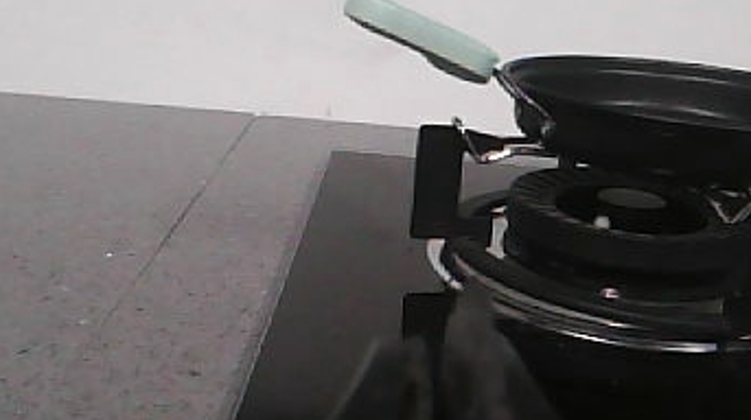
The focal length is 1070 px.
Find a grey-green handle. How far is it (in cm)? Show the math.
Location: (447, 47)
Opposite edges: (349, 0), (494, 72)
Size in the image = √((494 - 349)² + (72 - 0)²) = 162 px
True size ≈ 6.2 cm
Distance = focal length · true size / size in the image = 1070 · 6.2 / 162 = 41.0 cm
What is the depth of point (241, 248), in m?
0.49
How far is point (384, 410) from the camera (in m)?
0.10
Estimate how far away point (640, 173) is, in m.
0.41
